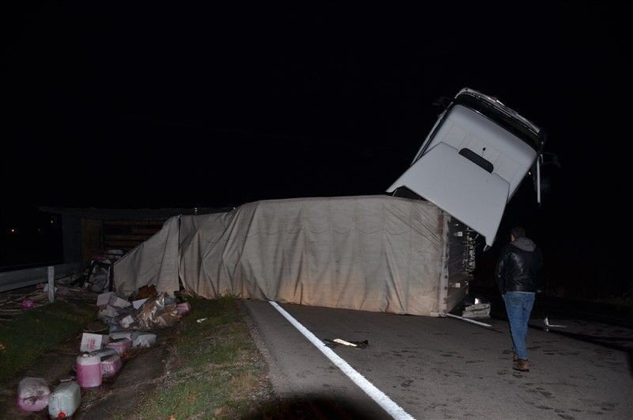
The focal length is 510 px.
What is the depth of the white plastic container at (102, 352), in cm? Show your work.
Opposite edges: (90, 351), (117, 353)
Physical size: about 40.2 cm
Size in the image = sqrt((117 - 90)^2 + (353 - 351)^2) = 27 px
Depth = focal length * physical size / size in the image = 510 * 40.2 / 27 = 759.3 cm
